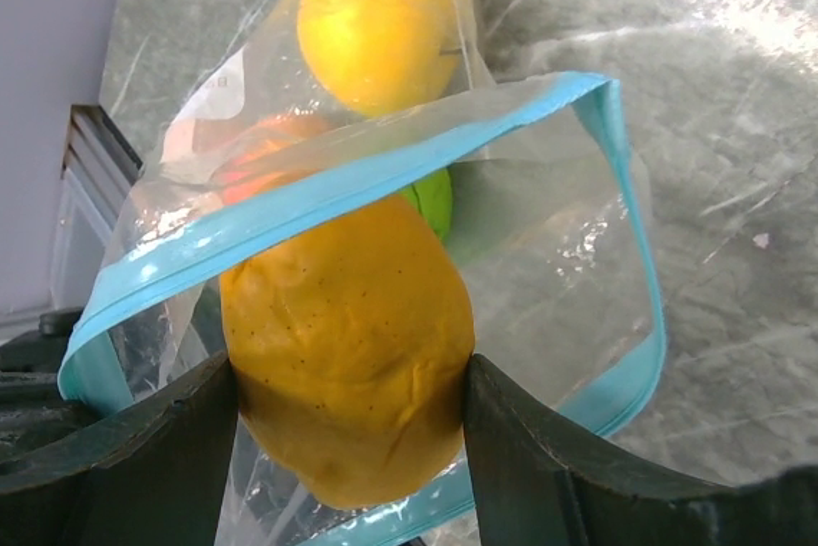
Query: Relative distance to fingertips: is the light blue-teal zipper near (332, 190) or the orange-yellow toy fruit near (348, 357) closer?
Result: The orange-yellow toy fruit.
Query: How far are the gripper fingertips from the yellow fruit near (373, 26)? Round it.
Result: About 16 centimetres.
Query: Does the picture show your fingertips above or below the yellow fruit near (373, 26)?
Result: Below.
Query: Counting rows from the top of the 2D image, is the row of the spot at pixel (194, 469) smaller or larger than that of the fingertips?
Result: Larger.
